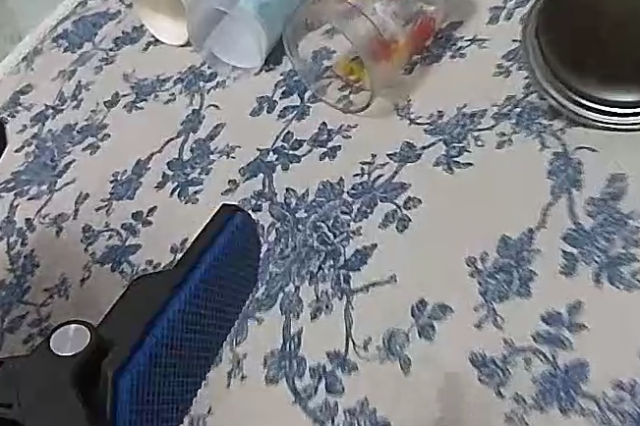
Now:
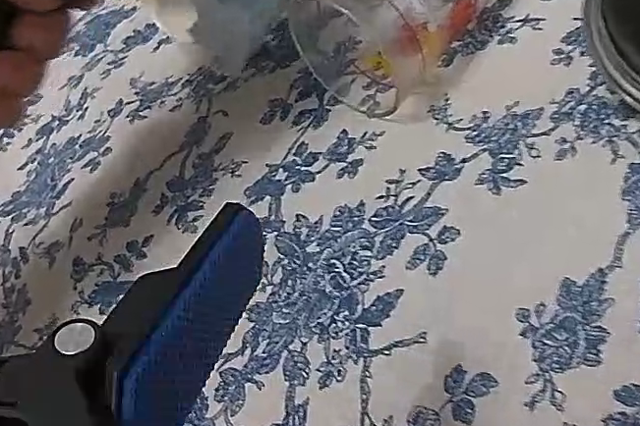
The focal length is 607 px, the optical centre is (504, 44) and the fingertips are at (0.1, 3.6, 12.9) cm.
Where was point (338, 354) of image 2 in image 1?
[325, 293]
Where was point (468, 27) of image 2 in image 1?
[426, 44]
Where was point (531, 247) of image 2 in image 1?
[477, 212]
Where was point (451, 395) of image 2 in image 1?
[417, 319]
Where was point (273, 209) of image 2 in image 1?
[266, 184]
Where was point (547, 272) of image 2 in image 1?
[489, 228]
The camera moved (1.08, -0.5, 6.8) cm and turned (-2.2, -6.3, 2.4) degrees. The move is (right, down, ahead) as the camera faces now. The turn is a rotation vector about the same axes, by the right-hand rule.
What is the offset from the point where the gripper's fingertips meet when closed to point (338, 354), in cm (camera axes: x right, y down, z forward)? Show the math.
Same point in image 1: (325, 293)
Lens distortion: too large to triangulate
Depth by eye ~ 18.4 cm
Right of the camera ~ -5.7 cm
Down from the camera ~ 10.7 cm
From the fingertips = (right, down, depth) - fingertips = (-5.7, 10.7, 18.4) - (0.1, 3.6, 12.9) = (-5.8, 7.1, 5.5) cm
Between the fingers? no
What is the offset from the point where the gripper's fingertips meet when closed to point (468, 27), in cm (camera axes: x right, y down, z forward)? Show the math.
Same point in image 1: (426, 44)
Lens distortion: small
Corrected for the turn = (426, 44) rotated by (2.2, 6.3, -2.4) degrees = (493, 23)
Shift in x = 493 - 468 = 25 px
Pixels from centre = 493 - 504 = -11 px
Depth = (focal length * move right - pixels from centre * move ahead) / shift = (607 * 1.08 - (-11) * 6.8) / 25 = (655.56 - (-74.8)) / 25 = 730.36 / 25 = 29.2 cm
Right of the camera = (x - centre x) * depth / focal length = (468 - 504) * 29.2 / 607 = -1.7 cm
Down from the camera = (y - centre y) * depth / focal length = (27 - 44) * 29.2 / 607 = -0.8 cm
From the fingertips = (right, down, depth) - fingertips = (-1.7, -0.8, 29.2) - (0.1, 3.6, 12.9) = (-1.8, -4.4, 16.3) cm
Between the fingers? no
